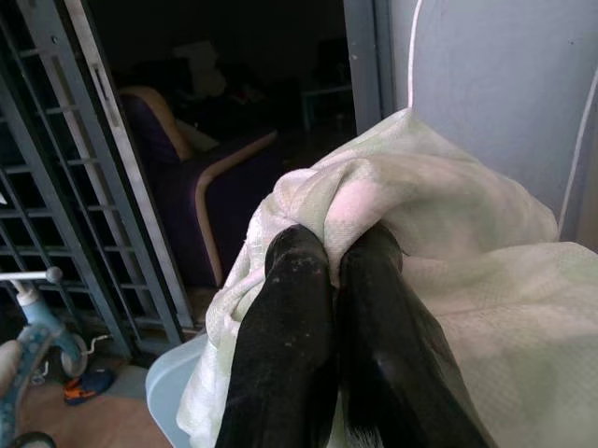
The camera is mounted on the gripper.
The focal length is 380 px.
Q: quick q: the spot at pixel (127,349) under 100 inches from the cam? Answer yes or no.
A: Yes.
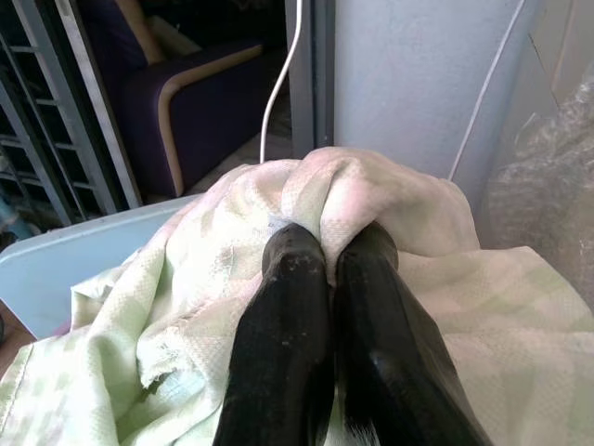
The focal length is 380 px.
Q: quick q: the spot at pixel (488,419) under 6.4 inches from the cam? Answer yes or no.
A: Yes.
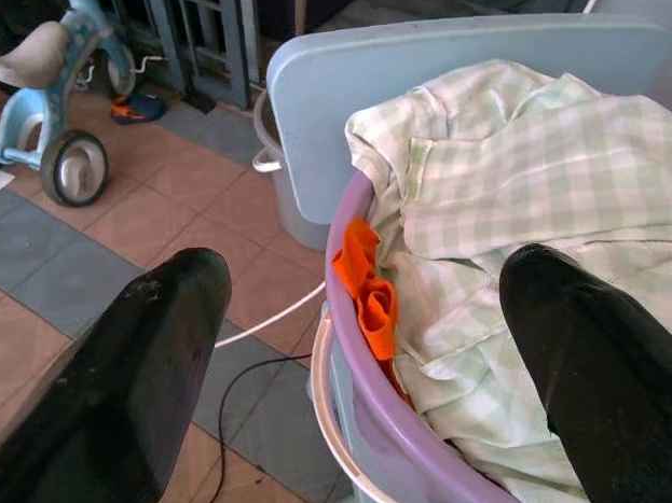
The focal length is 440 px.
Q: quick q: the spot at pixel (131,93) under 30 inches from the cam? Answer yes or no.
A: No.
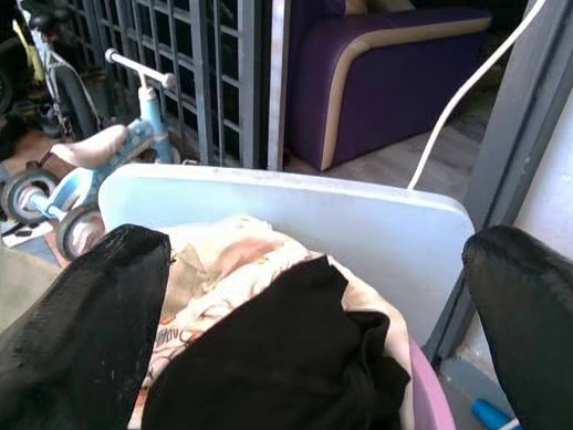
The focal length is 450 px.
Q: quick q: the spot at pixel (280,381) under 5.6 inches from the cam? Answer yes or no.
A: No.
